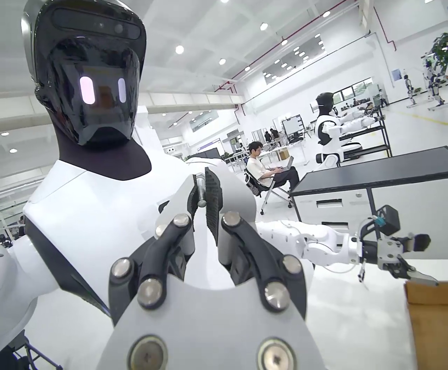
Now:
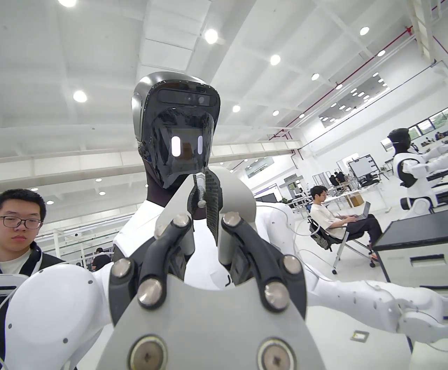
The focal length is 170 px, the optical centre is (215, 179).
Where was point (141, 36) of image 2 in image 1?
out of view
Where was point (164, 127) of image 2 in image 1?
[69, 63]
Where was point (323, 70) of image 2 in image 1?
[271, 20]
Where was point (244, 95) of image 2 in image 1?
[187, 33]
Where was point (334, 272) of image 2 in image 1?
[261, 213]
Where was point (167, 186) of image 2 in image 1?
[83, 143]
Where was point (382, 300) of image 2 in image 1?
[291, 235]
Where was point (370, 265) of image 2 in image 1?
[288, 206]
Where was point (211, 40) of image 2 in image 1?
out of view
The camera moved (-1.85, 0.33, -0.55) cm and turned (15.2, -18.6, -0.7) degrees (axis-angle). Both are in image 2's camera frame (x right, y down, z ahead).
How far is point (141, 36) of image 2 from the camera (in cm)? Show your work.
In image 1: out of view, so can't triangulate
Estimated depth ≈ 285.0 cm
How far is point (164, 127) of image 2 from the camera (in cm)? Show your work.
In image 1: (69, 63)
Lens distortion: too large to triangulate
Estimated depth ≈ 30.3 cm
